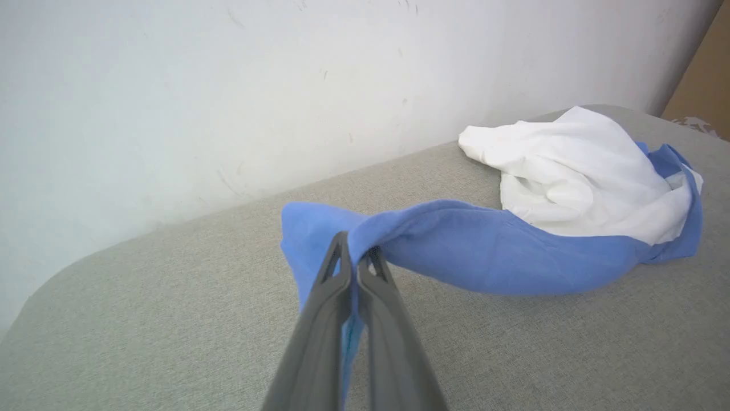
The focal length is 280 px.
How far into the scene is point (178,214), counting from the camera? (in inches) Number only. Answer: 22.0
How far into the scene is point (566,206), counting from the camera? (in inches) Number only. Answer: 11.0
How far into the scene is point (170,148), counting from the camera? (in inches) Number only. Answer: 19.0
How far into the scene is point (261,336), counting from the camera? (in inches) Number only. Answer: 9.7
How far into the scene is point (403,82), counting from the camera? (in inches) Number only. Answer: 21.8
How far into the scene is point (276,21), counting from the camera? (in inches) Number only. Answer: 16.8
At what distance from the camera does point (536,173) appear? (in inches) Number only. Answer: 12.5
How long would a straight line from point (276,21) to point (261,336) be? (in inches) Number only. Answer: 17.1
